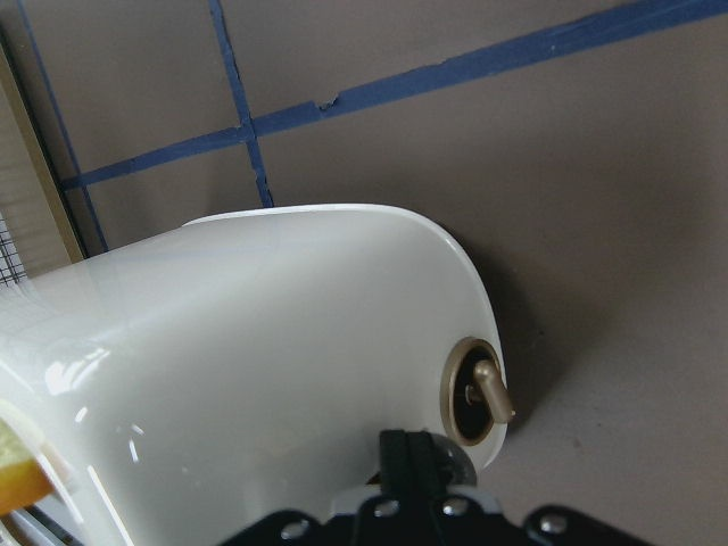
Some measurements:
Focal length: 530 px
Is the round grey knob at (x=479, y=393) less than 400 millimetres away from where the picture was taken? Reply YES or NO.
=> YES
delta depth the surface at (x=540, y=345) vs the surface at (x=686, y=76)? A rough figure will do. Reply in plain English.
=> In this image, the surface at (x=540, y=345) is behind the surface at (x=686, y=76) by roughly 63 millimetres.
Are the camera and the surface at (x=429, y=190) separated by more than 600 millimetres? Reply YES or NO.
=> NO
Depth reading at the surface at (x=527, y=398)? A rough figure will do. Reply in plain English.
=> The surface at (x=527, y=398) sits 234 millimetres from the camera.
How far away does the surface at (x=484, y=98) sit from the point where this was shot? A rough figure will do. Reply in plain English.
=> The surface at (x=484, y=98) lies at roughly 200 millimetres from the camera.
I want to know how far the surface at (x=429, y=190) is from the round grey knob at (x=479, y=393). A rough figure will do. Reply in plain English.
=> The vector from the surface at (x=429, y=190) to the round grey knob at (x=479, y=393) has a length of 89 millimetres.
